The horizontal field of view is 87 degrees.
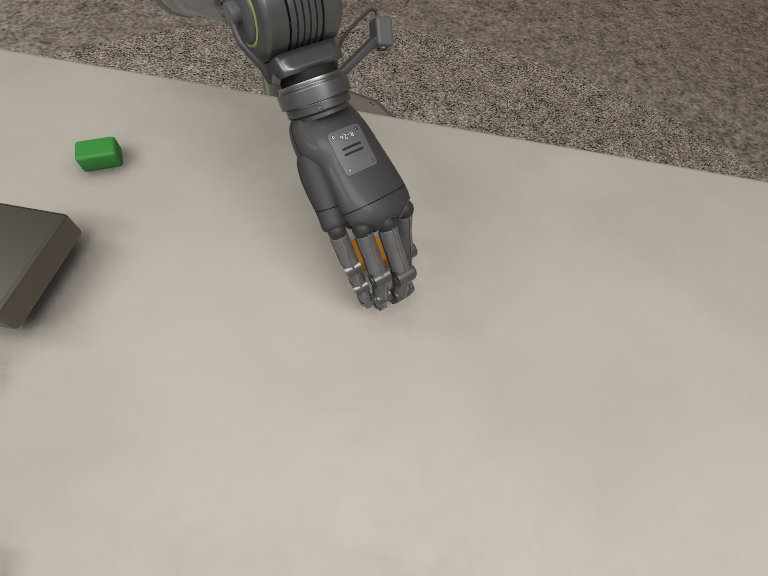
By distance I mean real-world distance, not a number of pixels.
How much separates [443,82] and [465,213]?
1709 mm

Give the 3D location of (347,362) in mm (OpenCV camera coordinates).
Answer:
(-41, 83, 449)

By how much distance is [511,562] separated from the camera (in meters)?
0.370

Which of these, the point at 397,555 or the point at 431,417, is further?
the point at 431,417

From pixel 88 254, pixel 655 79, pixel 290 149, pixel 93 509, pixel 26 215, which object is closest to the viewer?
pixel 93 509

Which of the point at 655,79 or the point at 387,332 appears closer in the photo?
the point at 387,332

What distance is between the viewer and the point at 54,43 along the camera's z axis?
1.893m

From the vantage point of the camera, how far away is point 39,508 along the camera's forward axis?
1.178ft

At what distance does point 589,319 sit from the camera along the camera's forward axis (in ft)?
1.650

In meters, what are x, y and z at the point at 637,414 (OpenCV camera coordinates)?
(0.281, 0.140, 0.448)

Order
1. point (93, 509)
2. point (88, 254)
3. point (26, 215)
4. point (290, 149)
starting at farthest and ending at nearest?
point (290, 149), point (88, 254), point (26, 215), point (93, 509)

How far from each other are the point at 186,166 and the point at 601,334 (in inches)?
23.42

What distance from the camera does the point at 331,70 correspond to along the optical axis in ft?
1.112

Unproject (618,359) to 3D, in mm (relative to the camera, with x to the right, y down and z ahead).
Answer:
(278, 85, 479)

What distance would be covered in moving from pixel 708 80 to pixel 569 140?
1088mm

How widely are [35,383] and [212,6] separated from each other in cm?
40.7

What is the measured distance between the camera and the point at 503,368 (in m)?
0.461

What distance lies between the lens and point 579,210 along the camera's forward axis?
59.2 cm

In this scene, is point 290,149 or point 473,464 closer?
point 473,464

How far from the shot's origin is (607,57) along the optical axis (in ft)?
7.360

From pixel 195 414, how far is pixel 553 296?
437mm

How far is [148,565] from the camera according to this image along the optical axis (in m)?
0.346

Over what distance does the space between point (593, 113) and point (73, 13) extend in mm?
2635
